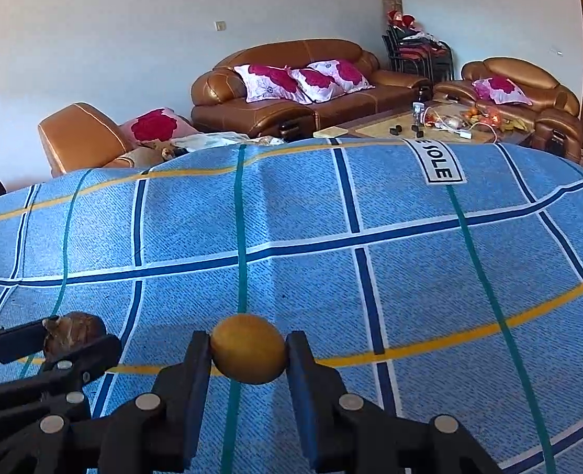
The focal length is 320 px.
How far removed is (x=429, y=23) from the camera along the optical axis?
3.068 metres

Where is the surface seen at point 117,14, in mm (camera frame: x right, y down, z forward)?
(-1194, -1687, 1696)

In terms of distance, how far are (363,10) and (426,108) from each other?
8.533ft

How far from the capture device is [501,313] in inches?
6.31

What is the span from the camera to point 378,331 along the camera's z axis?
0.555ft

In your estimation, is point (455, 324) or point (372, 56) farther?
point (372, 56)

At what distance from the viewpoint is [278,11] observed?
250.9 centimetres

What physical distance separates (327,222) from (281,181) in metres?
0.045

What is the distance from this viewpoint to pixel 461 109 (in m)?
1.697

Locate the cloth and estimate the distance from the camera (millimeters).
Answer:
(399, 274), 192 millimeters

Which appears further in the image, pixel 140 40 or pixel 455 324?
pixel 140 40

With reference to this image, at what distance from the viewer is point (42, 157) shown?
178.0 cm

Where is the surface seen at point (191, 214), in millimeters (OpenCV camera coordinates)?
(-71, -17, 221)

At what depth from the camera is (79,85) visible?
1.765 m

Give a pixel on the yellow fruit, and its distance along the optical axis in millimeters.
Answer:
(248, 355), 102 millimeters

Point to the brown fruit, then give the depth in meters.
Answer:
(77, 329), 0.135 meters

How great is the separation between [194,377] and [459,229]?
0.193 meters

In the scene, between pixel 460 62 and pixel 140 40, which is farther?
pixel 460 62

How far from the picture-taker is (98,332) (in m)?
0.141

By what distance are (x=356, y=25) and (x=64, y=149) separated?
3461mm
